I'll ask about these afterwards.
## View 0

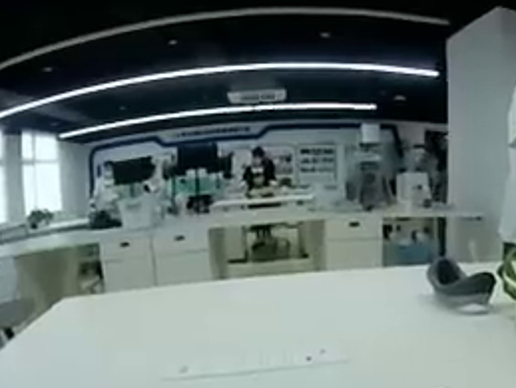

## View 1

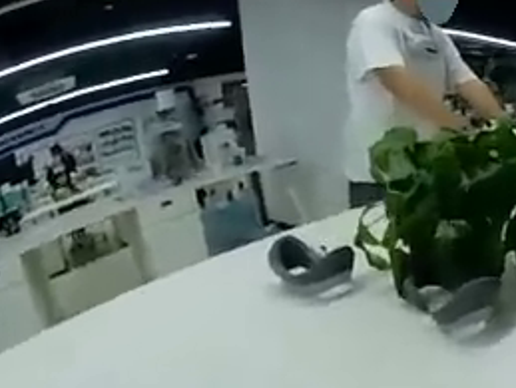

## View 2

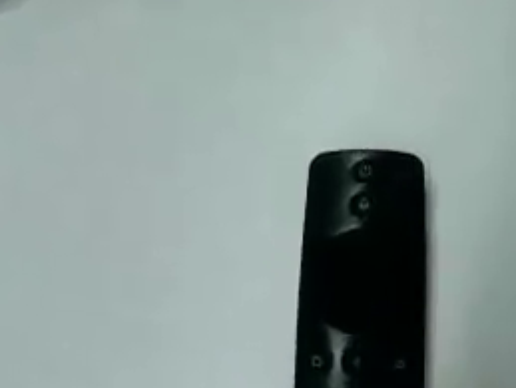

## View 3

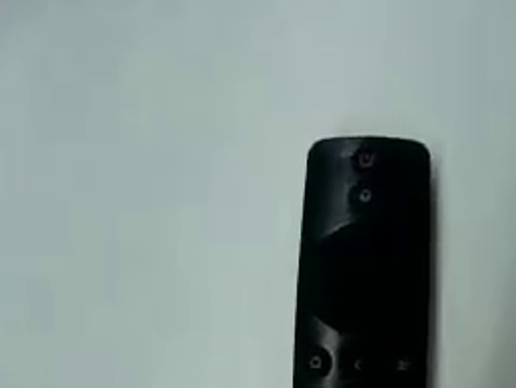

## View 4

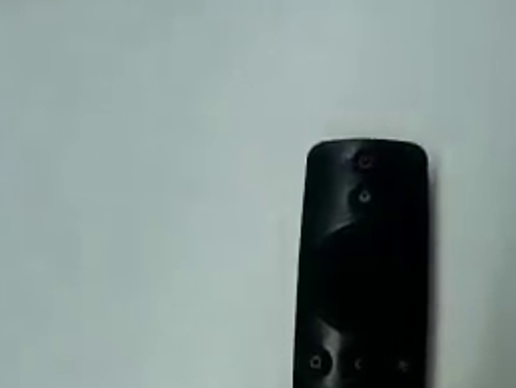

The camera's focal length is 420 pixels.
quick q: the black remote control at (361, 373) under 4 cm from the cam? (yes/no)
no

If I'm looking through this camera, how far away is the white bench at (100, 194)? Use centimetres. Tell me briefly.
17 cm.

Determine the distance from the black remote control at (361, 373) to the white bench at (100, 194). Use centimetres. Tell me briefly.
13 cm

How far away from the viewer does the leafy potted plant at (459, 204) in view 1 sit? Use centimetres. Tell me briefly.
55 cm, roughly.

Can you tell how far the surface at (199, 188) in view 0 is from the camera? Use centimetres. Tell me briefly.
526 cm.

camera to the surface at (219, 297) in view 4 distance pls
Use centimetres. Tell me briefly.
Maybe 14 cm.

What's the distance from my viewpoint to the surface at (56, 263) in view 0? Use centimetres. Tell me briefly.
Roughly 333 cm from the viewpoint.

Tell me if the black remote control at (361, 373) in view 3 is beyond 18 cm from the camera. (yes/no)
no

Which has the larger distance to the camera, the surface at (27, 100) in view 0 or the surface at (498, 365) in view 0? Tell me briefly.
The more distant is the surface at (27, 100) in view 0.

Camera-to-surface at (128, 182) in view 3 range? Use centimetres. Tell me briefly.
Estimated at 17 cm.

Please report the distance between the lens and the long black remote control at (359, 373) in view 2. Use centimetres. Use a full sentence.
The camera is 10 cm from the long black remote control at (359, 373) in view 2.

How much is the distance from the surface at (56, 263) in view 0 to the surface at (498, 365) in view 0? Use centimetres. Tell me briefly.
Somewhere around 353 cm.

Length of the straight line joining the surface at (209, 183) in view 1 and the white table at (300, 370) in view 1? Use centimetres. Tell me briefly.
They're about 228 cm apart.

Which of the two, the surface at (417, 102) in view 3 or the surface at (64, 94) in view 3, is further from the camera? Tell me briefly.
The farther one is the surface at (64, 94) in view 3.

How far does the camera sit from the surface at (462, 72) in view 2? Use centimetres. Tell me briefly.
Roughly 16 cm from the viewpoint.

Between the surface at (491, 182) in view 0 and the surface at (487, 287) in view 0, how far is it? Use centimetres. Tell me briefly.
It's about 226 cm.

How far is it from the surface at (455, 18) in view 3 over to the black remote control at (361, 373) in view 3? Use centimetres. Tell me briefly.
Roughly 14 cm.

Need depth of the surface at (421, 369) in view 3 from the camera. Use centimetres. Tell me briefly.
It's 10 cm away.

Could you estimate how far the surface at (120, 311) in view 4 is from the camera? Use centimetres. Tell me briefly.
It's roughly 15 cm from the lens.

